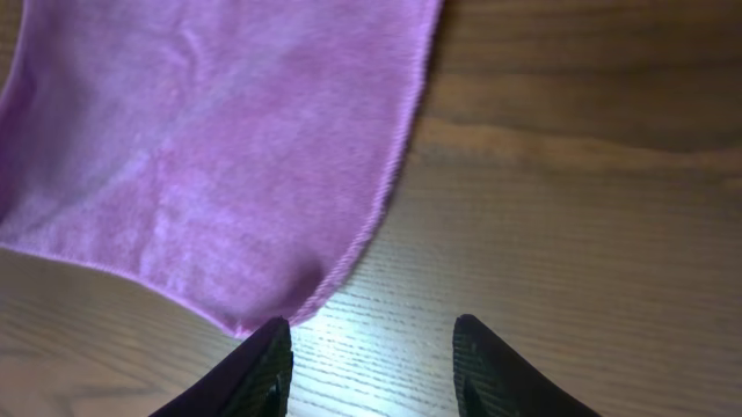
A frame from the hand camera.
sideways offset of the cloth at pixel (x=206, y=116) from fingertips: left by 103 mm
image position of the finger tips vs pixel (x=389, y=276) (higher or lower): lower
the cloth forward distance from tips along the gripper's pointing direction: 167 mm
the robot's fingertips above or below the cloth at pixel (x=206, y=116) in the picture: below
